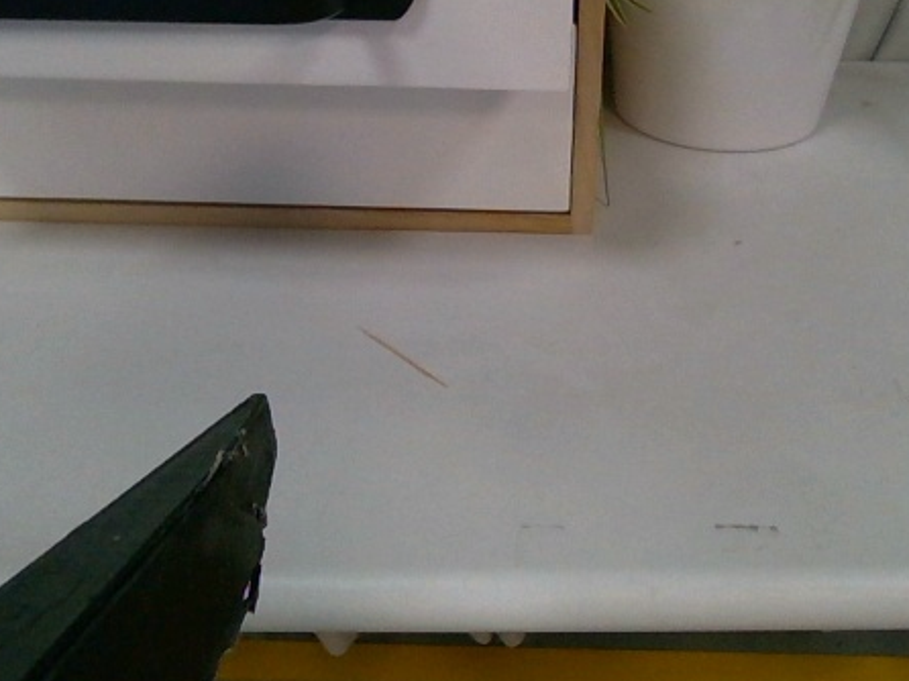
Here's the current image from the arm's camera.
the thin stick at (404, 357) separation from fingertips ... 0.256m.
